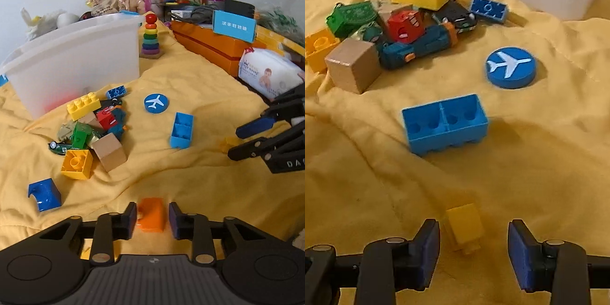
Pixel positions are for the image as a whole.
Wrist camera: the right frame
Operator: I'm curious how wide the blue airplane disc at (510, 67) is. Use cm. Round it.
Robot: 4 centimetres.
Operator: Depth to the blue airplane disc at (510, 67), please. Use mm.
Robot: 241 millimetres.
